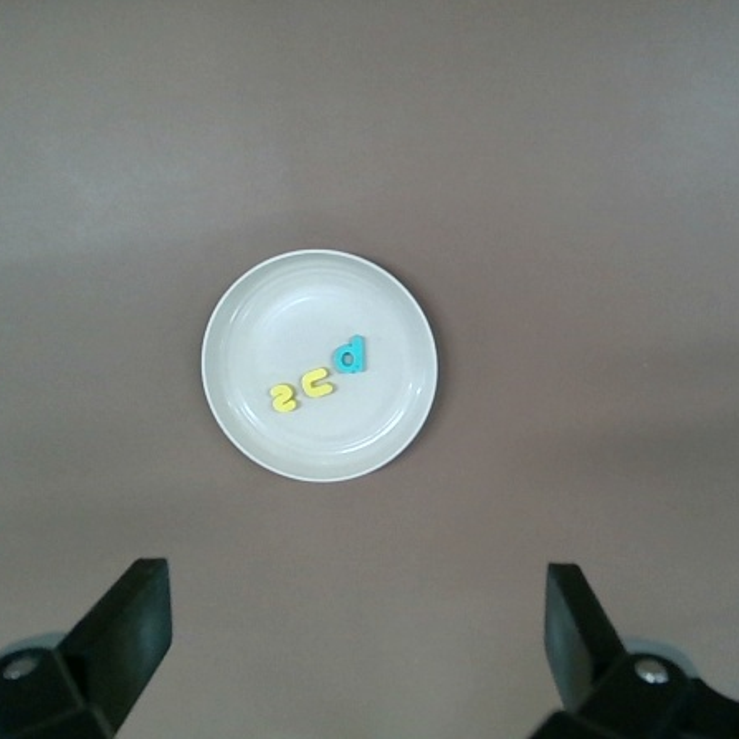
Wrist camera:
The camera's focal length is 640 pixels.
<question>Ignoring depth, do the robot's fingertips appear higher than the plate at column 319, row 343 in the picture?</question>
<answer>no</answer>
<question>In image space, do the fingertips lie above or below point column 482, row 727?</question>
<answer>above</answer>
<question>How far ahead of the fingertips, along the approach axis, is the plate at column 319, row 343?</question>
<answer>39.4 centimeters</answer>
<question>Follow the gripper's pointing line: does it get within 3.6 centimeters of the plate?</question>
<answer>no</answer>
